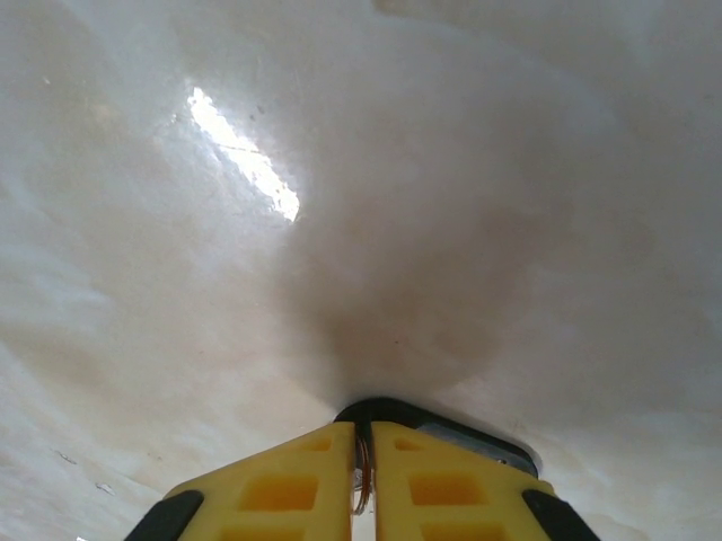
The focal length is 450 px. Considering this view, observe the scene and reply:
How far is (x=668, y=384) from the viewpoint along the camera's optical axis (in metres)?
0.081

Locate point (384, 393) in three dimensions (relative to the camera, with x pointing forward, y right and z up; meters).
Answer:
(0.093, 0.005, -0.025)

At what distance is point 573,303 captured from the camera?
73mm

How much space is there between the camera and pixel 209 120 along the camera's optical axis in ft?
0.208

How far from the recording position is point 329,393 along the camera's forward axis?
0.095 metres

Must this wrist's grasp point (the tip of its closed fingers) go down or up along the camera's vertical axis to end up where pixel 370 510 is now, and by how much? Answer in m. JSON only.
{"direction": "down", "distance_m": 0.029}

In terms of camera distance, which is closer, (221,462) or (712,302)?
(712,302)

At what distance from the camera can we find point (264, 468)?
0.070m

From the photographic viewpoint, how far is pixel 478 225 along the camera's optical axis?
68 millimetres

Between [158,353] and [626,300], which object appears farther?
[158,353]

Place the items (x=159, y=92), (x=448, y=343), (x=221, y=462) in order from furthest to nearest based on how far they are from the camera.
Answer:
(x=221, y=462) > (x=448, y=343) > (x=159, y=92)

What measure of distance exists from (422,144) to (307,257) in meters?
0.027

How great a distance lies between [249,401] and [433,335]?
46 mm

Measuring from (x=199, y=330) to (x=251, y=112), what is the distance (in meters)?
0.047

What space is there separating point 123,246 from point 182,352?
0.026 metres

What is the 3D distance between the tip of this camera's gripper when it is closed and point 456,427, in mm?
20

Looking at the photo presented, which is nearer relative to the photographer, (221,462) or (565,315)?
(565,315)

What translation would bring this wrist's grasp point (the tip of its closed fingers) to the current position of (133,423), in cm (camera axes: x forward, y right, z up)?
(1.8, -5.8, -0.2)

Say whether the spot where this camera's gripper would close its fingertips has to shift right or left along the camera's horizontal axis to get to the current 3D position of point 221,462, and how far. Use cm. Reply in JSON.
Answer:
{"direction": "left", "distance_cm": 3.8}

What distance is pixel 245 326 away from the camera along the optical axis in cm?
8.6

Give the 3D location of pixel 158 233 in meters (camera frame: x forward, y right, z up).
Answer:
(0.076, -0.035, 0.007)

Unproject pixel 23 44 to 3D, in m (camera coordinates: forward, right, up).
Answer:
(0.061, -0.047, 0.032)

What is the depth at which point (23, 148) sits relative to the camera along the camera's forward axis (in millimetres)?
70

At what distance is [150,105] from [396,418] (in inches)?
2.84

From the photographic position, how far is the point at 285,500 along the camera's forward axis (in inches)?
2.77

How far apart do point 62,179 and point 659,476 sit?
13.2 centimetres

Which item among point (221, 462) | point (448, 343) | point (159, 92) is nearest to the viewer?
point (159, 92)
